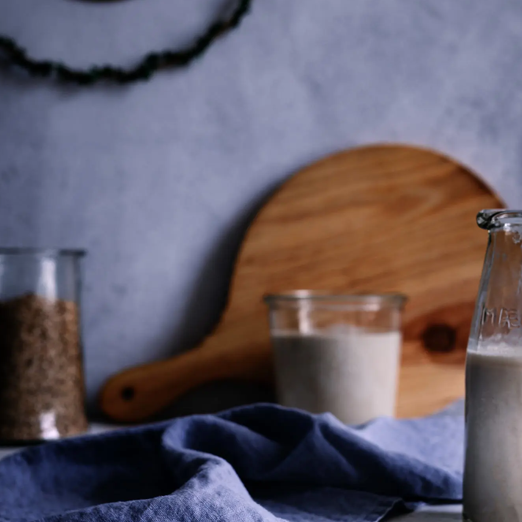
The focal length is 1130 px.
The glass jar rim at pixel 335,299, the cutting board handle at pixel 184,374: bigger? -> the cutting board handle
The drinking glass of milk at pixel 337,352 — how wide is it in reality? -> 10.5 cm
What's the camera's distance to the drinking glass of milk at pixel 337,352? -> 81.2 cm
